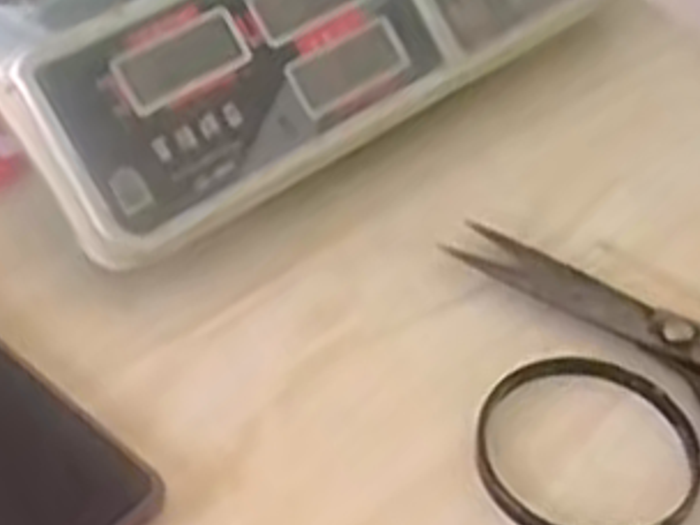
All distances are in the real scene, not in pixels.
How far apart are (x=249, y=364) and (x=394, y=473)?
0.236 ft

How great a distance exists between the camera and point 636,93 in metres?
0.702

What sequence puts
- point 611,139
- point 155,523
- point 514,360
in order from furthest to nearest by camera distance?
point 611,139 → point 514,360 → point 155,523

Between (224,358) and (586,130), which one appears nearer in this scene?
(224,358)

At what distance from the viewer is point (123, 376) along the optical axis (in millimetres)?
565

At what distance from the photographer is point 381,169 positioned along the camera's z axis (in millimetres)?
665

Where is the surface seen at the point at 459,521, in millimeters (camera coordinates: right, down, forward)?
(39, 91, 530)

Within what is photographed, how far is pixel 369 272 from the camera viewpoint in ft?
2.004

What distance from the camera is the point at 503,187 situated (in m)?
0.653

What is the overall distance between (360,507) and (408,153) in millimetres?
199

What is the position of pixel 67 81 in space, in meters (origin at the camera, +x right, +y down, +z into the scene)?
(-0.110, -0.070, 0.568)

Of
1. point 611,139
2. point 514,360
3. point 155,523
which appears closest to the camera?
point 155,523

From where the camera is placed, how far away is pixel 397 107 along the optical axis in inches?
25.48

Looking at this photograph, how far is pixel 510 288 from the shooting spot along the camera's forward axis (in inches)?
23.74

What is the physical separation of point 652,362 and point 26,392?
239 mm

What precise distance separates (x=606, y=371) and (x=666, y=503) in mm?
62

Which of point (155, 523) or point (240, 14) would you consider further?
point (240, 14)

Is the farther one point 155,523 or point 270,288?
point 270,288

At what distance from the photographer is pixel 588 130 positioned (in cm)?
68.1

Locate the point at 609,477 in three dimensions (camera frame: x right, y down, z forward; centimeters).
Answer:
(9.4, 7.8, 54.5)

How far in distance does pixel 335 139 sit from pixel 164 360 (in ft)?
0.412

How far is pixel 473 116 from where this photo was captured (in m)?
0.692

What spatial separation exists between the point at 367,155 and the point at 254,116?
0.075 m
